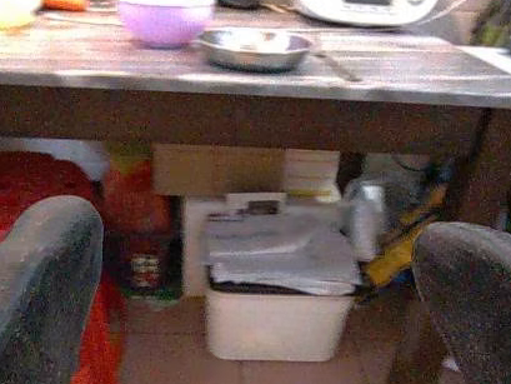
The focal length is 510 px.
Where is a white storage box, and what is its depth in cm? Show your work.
Pixel: (256, 317)
Edge pixels: (207, 323), (342, 330)
Apparent size = √((342 - 207)² + (330 - 323)²) = 135 px
Actual size ≈ 28.3 cm
Depth = focal length × actual size / apparent size = 510 × 28.3 / 135 = 106.9 cm
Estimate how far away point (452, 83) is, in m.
0.622
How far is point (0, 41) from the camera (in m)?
0.693
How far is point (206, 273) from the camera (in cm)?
100.8
